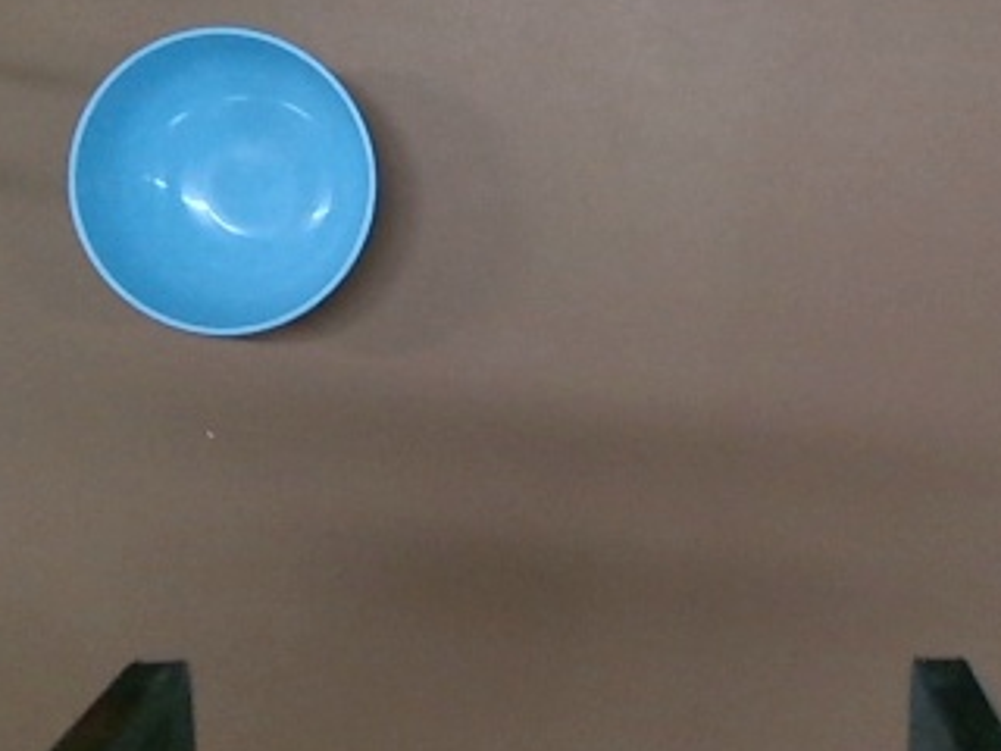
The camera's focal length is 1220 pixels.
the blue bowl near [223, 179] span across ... 13.3 centimetres
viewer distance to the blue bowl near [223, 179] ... 56.6 centimetres
